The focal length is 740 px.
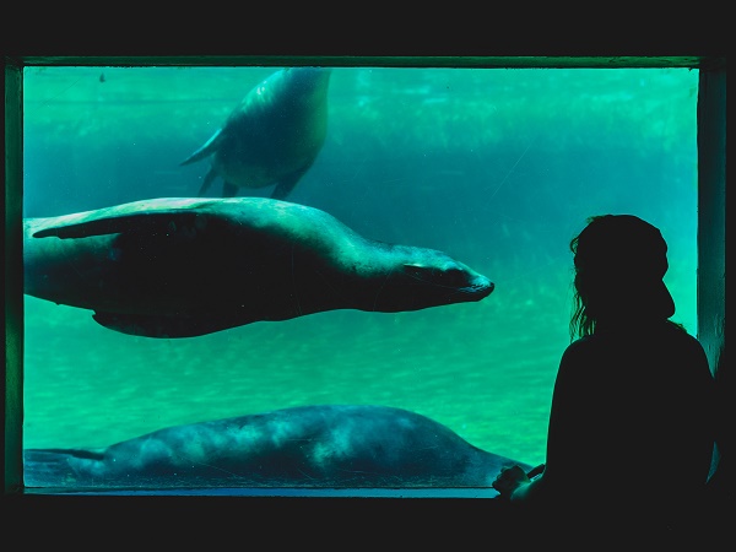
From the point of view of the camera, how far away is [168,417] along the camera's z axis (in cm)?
1581

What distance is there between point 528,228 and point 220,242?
25594mm

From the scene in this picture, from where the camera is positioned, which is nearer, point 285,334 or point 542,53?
point 542,53

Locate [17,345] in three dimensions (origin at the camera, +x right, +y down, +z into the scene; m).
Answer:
(-1.13, 0.22, 2.38)

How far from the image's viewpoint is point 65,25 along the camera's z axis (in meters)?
2.22

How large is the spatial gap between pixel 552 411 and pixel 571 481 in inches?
5.7

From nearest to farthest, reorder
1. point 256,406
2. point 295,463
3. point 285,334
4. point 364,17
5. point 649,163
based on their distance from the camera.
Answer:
point 364,17 < point 295,463 < point 256,406 < point 285,334 < point 649,163

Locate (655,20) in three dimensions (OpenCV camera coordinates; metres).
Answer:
(0.85, -0.76, 2.19)

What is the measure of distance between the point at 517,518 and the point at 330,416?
68.2 inches

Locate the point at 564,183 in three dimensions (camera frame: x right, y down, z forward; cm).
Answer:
(837, -394, 3142)

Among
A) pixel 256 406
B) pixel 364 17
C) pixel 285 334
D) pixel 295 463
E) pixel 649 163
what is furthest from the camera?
pixel 649 163

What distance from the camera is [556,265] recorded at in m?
23.1

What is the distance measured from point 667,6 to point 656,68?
0.89 feet

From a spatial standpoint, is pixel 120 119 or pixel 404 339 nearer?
pixel 120 119

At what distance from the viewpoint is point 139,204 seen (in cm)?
347

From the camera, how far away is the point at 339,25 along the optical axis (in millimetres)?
2195

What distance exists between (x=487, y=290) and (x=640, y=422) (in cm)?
188

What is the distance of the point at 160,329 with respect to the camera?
3645mm

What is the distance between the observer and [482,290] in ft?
11.0

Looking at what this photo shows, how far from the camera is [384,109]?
18547 mm

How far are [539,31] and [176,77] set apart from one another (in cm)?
1437

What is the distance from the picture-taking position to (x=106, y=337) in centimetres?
2895

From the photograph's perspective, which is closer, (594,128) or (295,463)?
(295,463)
